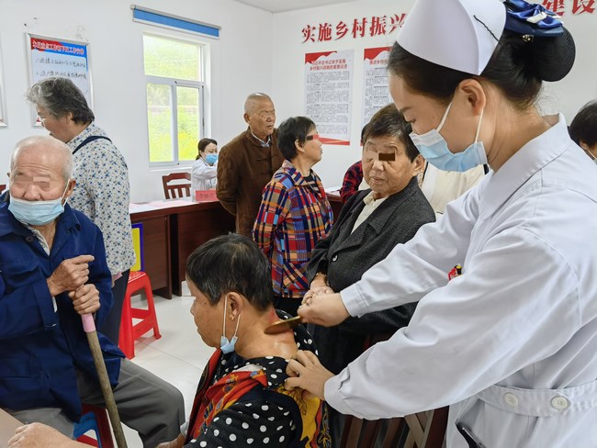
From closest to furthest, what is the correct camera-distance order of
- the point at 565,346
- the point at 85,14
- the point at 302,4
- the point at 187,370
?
the point at 565,346 → the point at 187,370 → the point at 85,14 → the point at 302,4

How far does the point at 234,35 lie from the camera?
6004 millimetres

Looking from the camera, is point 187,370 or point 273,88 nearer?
point 187,370

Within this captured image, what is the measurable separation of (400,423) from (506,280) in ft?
1.94

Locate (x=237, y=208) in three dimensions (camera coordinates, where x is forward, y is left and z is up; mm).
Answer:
(3340, 465, 115)

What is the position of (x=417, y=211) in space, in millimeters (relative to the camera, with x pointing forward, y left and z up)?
(1510, -409, 43)

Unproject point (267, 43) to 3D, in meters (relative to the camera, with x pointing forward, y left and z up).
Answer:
(6.47, 0.45, 2.66)

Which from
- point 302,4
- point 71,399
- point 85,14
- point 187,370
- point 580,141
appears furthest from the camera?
point 302,4

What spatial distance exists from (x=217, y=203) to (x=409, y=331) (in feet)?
11.4

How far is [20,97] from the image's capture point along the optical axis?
412 centimetres

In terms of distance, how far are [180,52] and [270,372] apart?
17.9 feet

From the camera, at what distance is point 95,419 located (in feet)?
5.21

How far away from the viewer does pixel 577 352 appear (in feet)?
2.34

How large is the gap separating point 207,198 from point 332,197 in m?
1.18

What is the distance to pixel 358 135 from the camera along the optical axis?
5.89m

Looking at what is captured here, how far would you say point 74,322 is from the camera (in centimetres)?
150

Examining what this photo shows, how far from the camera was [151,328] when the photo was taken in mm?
3127

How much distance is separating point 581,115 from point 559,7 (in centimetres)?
331

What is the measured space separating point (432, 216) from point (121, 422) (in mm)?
1378

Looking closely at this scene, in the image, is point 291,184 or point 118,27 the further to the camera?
point 118,27

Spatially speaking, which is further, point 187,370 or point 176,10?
point 176,10

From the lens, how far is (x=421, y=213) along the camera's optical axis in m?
1.51

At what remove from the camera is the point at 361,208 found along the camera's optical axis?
1696 millimetres
